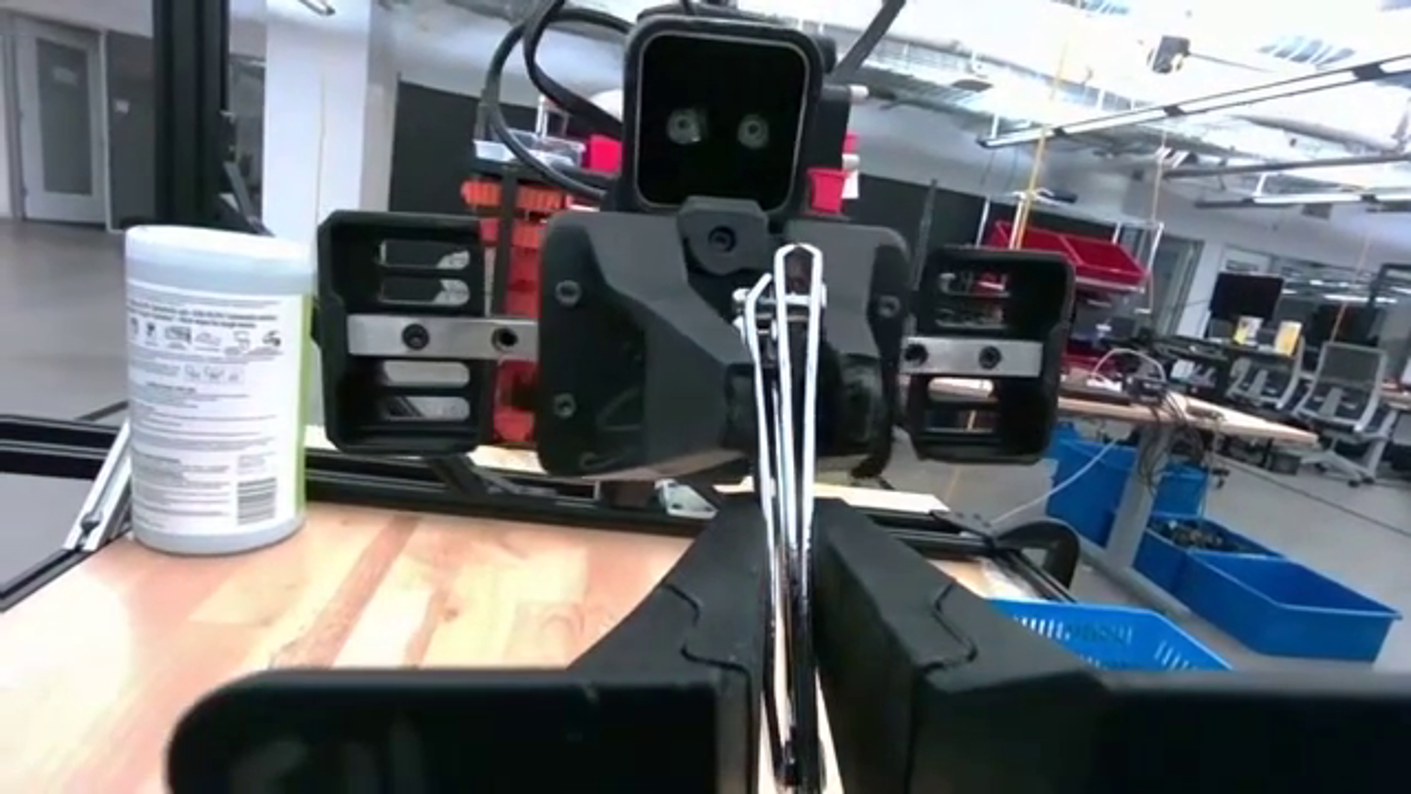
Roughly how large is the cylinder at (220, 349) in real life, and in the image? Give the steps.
Real size ≈ 21.3 cm
Opposite edges: (220, 232), (220, 552)
Apparent size = 552 - 232 = 320 px
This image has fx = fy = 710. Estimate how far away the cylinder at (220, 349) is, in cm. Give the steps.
Depth = focal length * real size / apparent size = 710 * 21.3 / 320 = 47.3 cm
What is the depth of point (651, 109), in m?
0.187
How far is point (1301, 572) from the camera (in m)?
2.657
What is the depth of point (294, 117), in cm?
393.5
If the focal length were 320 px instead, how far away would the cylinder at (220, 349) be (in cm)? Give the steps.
Depth = focal length * real size / apparent size = 320 * 21.3 / 320 = 21.3 cm
